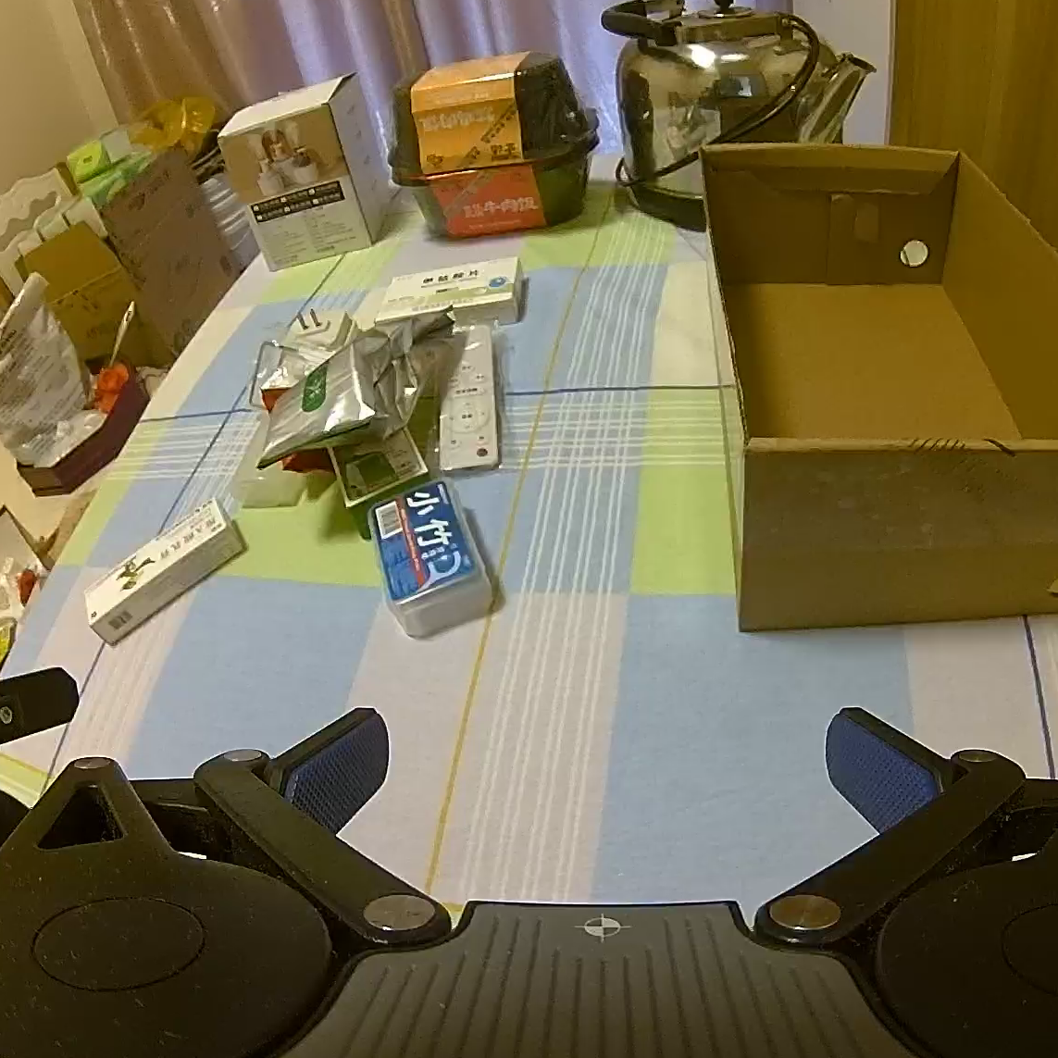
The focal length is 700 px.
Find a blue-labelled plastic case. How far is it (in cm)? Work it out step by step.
Position in the image: (432, 560)
Opposite edges: (383, 576), (474, 543)
Size in pixels = sqrt((474 - 383)^2 + (576 - 543)^2) = 97 px
Actual size: about 5.4 cm
Distance = focal length * actual size / size in pixels = 700 * 5.4 / 97 = 39.0 cm
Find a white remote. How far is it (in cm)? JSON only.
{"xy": [471, 398], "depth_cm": 47.5}
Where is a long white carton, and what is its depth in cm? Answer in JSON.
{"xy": [164, 578], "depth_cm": 39.9}
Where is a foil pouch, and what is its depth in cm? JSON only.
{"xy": [335, 393], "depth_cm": 38.1}
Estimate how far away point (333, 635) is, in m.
0.38
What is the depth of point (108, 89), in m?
1.27
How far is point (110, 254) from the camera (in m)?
0.97
